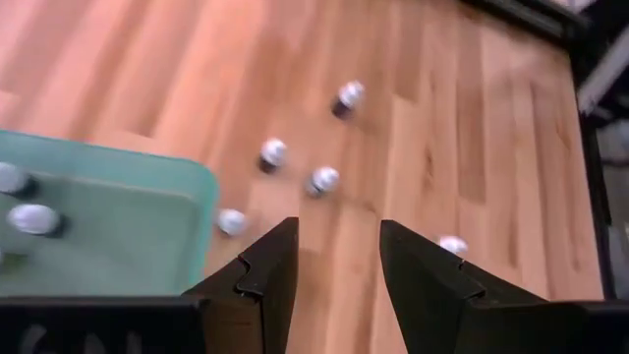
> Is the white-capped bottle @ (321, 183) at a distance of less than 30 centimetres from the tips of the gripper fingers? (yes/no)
Yes
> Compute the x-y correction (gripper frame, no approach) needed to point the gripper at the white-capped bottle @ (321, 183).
0.7 centimetres left, 3.8 centimetres down
